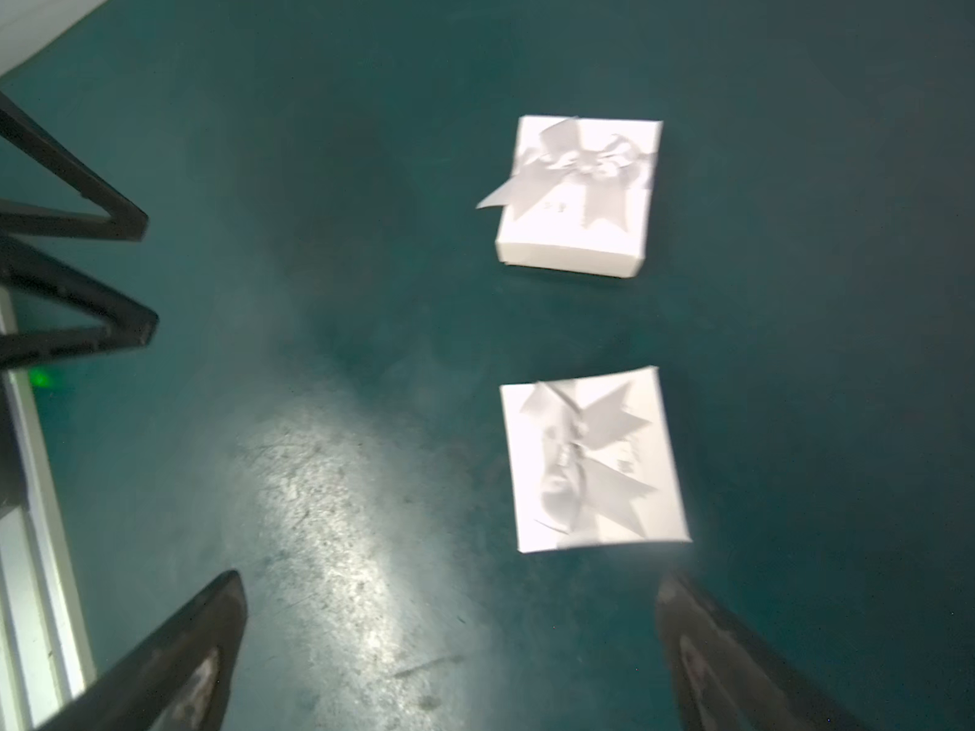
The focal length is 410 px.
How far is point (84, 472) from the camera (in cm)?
29.1
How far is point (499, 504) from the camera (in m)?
0.235
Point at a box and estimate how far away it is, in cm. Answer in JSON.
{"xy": [594, 475], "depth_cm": 20.3}
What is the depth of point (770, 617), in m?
0.200
